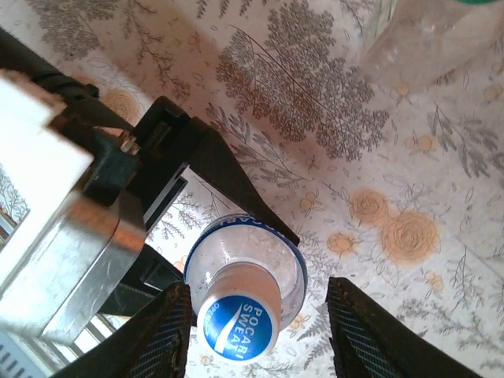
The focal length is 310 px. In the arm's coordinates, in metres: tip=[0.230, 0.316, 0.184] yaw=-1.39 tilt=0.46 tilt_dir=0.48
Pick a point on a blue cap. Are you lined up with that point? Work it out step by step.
Blue cap: at (237, 326)
Where the gripper would land: (270, 264)
Gap right in the image: about -0.010 m
Gap up in the image: about -0.016 m
Image right, in the arm's axes = (cos(yaw), sin(yaw)) = (cos(-1.39), sin(-1.39)) = (0.180, -0.984)
Image up, in the arm's axes = (-sin(yaw), cos(yaw)) = (0.984, 0.180)
Move = gap right * image right + gap up * image up = -0.010 * (0.180, -0.984) + (-0.016) * (0.984, 0.180) = (-0.018, 0.007) m
Target = tip + move = (0.230, 0.316) + (-0.018, 0.007) = (0.212, 0.323) m
Length of the move = sqrt((-0.018)^2 + 0.007^2) = 0.019 m
Lined up (within 0.02 m)? 0.019 < 0.02, so yes
